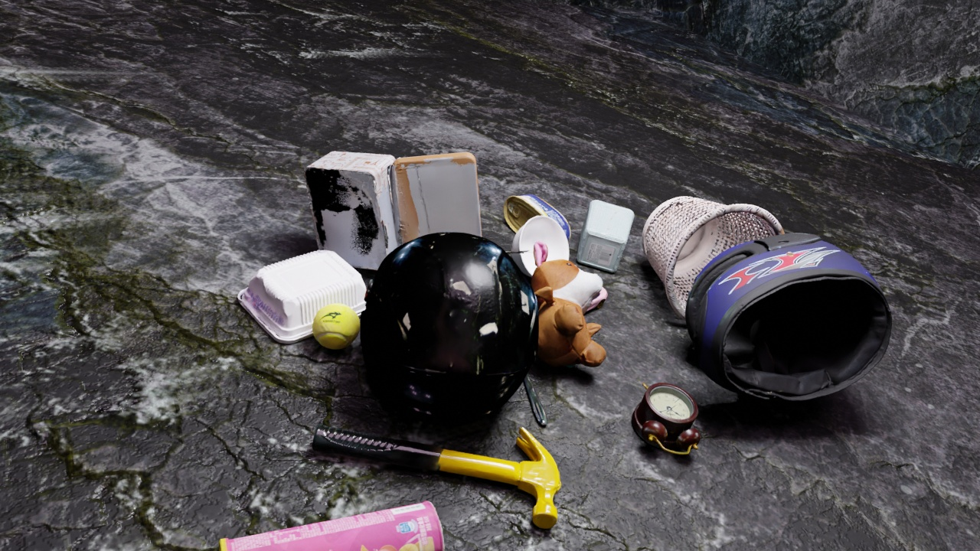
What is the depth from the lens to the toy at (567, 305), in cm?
107.7
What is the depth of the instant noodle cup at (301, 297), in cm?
105.0
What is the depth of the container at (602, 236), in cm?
133.9
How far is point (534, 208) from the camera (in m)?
1.326
